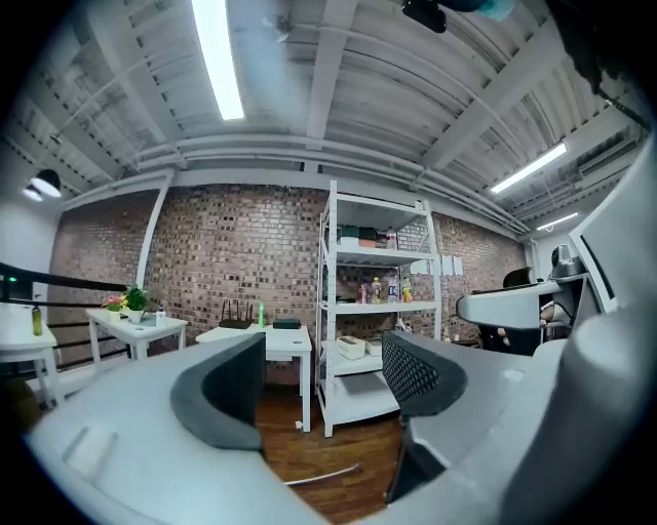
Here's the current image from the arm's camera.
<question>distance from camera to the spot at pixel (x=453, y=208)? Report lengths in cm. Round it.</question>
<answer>227 centimetres</answer>
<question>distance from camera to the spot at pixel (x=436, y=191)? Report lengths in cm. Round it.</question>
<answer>191 centimetres</answer>
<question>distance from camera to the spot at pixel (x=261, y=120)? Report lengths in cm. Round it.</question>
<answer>135 centimetres</answer>
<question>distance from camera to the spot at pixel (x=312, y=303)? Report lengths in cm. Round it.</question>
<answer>156 centimetres</answer>
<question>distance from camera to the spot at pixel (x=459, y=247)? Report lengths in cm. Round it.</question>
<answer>213 centimetres</answer>
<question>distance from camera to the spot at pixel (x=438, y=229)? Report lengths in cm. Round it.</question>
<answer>210 centimetres</answer>
